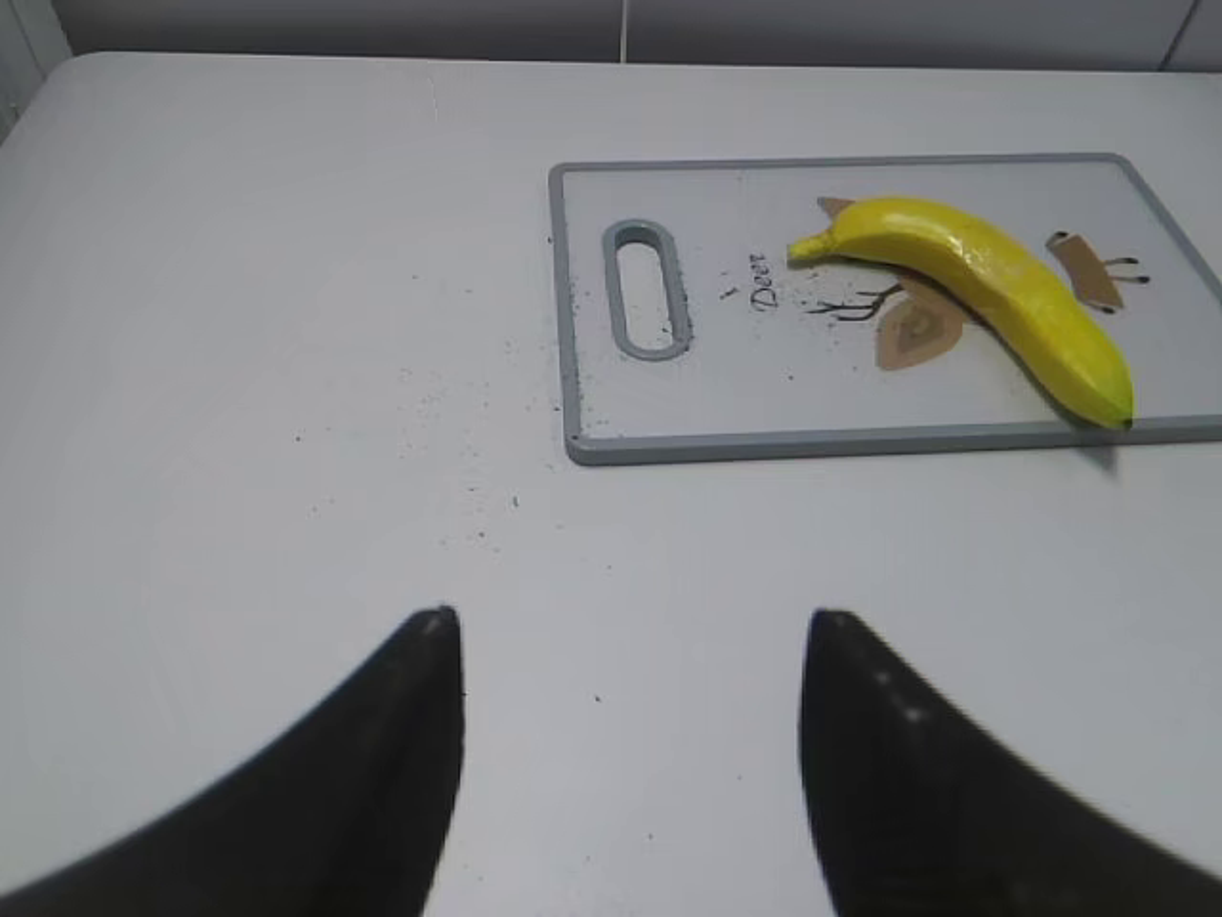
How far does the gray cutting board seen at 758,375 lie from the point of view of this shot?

Roughly 462 millimetres.

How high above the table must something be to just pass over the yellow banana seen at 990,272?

It reaches 39 millimetres.

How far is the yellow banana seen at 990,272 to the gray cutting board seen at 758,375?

roughly 130 millimetres

